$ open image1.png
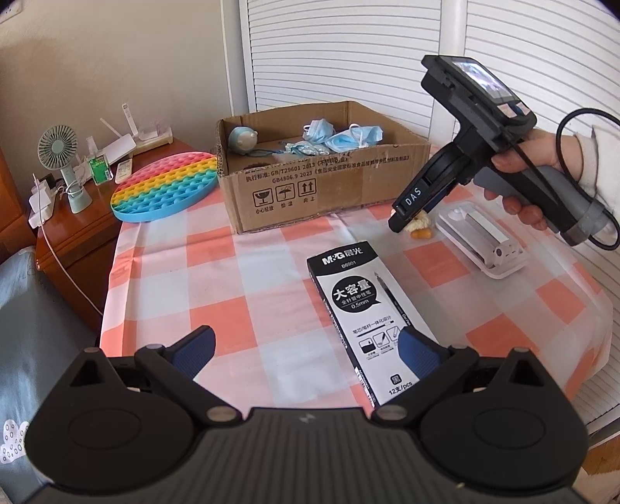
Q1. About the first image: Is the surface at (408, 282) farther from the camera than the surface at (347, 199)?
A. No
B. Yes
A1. A.

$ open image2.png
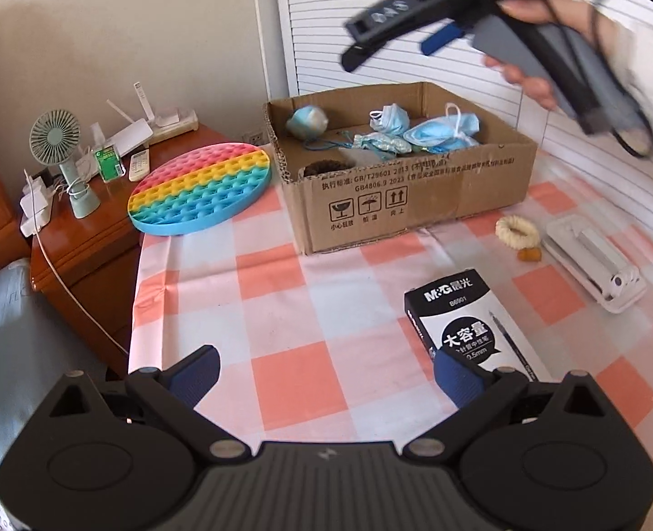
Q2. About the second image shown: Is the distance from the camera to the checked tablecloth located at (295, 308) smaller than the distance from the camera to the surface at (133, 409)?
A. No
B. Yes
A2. A.

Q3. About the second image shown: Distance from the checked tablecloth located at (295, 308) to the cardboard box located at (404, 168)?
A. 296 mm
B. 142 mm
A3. B.

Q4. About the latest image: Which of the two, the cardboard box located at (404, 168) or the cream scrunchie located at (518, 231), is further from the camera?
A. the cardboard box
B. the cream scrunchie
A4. B.

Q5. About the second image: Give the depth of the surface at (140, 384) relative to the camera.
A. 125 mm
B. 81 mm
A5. B.

